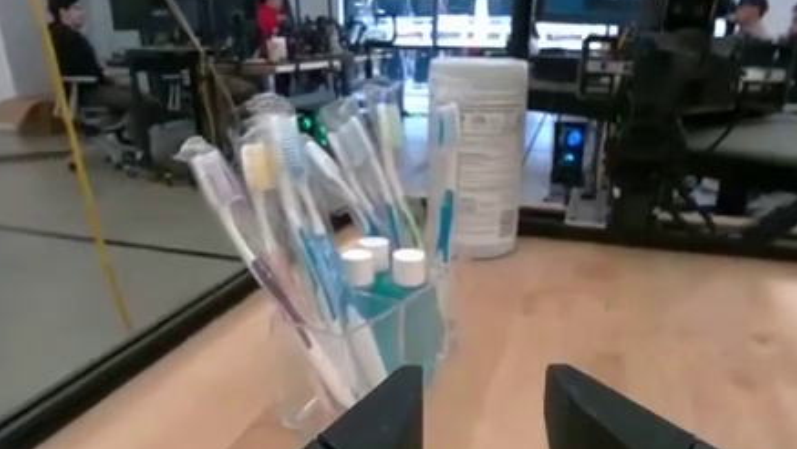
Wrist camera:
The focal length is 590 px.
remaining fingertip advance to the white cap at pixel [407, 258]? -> 28.8 cm.
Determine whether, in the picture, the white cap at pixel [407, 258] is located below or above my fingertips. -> Above.
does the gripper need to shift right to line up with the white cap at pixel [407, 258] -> No.
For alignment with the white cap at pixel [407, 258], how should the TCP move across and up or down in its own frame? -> 2.4 cm to the left, then 6.7 cm down.
